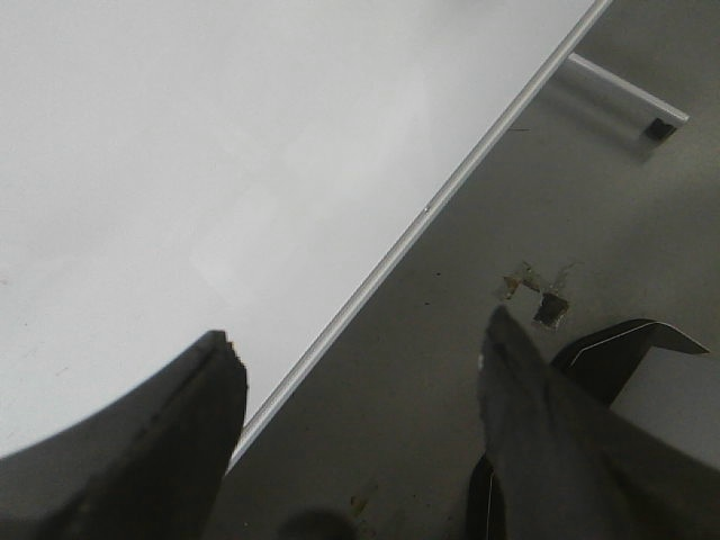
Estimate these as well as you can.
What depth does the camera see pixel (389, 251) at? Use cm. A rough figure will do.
It's 48 cm away.
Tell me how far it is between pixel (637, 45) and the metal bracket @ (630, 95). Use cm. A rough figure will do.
roughly 16 cm
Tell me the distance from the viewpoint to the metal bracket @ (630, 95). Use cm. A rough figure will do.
It's 109 cm away.
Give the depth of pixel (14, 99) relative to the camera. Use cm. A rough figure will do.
Depth: 28 cm.
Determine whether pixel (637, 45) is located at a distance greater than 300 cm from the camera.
no
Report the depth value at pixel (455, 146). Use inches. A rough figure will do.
19 in or so.
